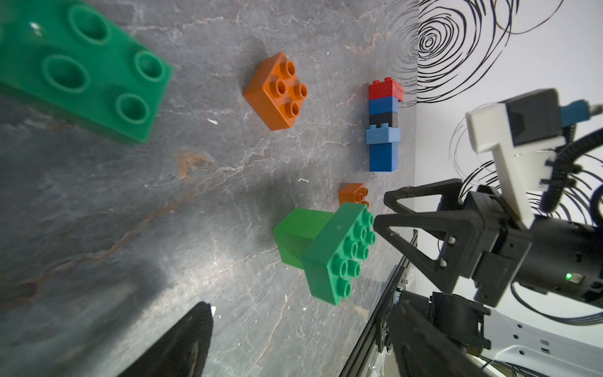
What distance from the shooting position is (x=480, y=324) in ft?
1.131

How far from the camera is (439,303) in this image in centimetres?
39.0

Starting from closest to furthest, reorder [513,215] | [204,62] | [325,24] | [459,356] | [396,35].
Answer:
[459,356] → [204,62] → [513,215] → [325,24] → [396,35]

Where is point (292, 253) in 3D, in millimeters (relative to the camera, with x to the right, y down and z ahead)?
(-5, 44, 158)

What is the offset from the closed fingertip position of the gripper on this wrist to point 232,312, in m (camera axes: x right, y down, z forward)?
(-0.043, 0.023, 0.041)

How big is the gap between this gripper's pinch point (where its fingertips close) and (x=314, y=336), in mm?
154

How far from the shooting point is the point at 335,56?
222 millimetres

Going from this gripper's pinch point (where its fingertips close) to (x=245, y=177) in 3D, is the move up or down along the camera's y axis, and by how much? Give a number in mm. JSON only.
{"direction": "up", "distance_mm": 58}

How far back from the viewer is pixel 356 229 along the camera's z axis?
0.142 metres

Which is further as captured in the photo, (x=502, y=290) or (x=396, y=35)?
(x=396, y=35)

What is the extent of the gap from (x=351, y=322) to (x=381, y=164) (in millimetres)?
214

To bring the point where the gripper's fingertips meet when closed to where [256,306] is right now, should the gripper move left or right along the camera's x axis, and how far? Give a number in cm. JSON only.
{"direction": "left", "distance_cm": 3.1}

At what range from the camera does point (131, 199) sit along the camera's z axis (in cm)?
9.1

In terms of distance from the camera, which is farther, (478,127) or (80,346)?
(478,127)

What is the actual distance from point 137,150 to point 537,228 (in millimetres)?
272

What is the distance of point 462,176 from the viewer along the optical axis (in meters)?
0.587

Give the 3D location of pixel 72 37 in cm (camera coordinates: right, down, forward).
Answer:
(-6.7, -4.2, 6.2)

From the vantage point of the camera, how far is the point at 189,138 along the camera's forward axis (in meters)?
0.109

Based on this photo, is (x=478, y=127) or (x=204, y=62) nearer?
(x=204, y=62)

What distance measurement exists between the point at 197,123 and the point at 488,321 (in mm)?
488

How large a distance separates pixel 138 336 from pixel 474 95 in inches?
29.54

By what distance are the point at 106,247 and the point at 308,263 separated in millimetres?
94

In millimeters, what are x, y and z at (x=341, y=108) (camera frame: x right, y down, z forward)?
(48, -87, 239)

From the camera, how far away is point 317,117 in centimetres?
20.2

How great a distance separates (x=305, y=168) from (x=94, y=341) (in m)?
0.157

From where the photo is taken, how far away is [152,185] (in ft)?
0.319

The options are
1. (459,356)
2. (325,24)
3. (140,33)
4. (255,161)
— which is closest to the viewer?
(459,356)
